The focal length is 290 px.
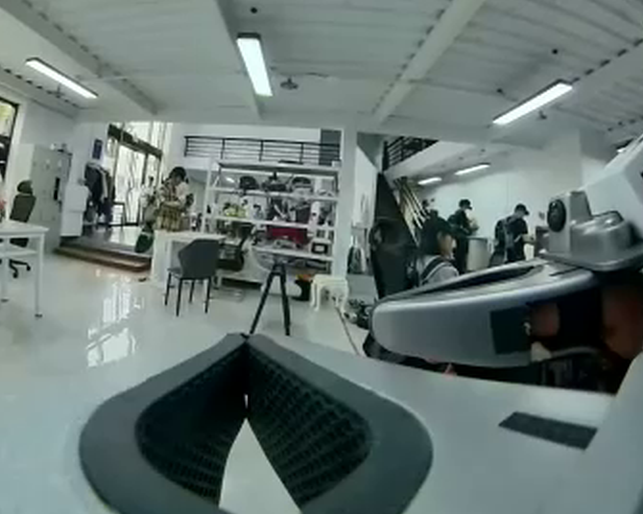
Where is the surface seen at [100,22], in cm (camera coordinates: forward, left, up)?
(164.4, 201.8, 222.3)

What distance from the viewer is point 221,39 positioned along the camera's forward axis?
2267 millimetres

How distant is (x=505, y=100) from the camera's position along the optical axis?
3.347 m

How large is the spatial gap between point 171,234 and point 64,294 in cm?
139.3

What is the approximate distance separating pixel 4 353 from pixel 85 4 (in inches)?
116.58

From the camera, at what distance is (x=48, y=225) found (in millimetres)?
3477

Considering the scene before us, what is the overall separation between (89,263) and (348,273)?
422.6 cm

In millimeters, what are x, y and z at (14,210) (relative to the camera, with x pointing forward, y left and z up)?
(2267, 3684, 385)

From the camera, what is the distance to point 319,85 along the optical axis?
3413mm

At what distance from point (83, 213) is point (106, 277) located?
7.079 feet

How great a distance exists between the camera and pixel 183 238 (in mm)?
3087

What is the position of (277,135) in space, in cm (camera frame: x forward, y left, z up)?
(485.7, 73.0, 217.4)

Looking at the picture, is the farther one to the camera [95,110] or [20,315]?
[95,110]

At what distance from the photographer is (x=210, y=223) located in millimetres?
3948

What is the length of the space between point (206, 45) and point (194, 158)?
2518mm

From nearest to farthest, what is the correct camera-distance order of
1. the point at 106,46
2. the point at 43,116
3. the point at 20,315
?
the point at 20,315 < the point at 106,46 < the point at 43,116

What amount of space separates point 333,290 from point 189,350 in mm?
2039

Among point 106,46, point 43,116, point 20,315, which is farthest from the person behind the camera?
point 43,116

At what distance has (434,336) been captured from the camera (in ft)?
0.438

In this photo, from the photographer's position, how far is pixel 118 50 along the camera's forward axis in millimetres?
2192

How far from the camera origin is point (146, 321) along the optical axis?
2378mm

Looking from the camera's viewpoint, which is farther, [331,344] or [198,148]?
[198,148]

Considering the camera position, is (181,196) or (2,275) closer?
(2,275)
